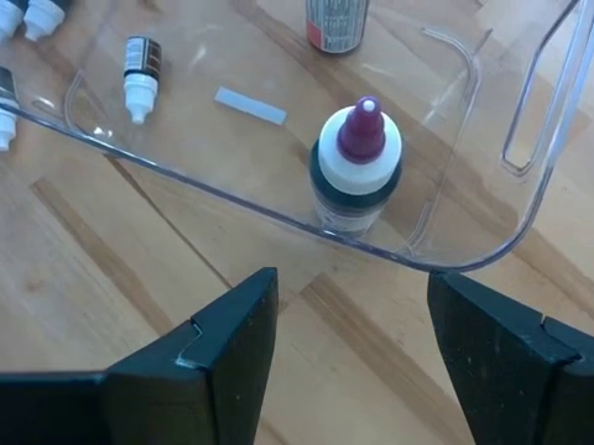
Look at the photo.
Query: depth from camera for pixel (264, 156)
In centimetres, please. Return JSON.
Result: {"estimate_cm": 23.9}
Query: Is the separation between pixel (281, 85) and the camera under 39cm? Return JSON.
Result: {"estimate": true}
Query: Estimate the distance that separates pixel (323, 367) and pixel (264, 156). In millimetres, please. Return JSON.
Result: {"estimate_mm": 123}
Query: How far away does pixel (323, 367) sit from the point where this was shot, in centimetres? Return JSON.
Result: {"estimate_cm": 21.5}
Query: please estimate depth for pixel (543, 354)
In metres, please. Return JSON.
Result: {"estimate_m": 0.059}
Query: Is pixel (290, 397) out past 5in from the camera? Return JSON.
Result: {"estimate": true}
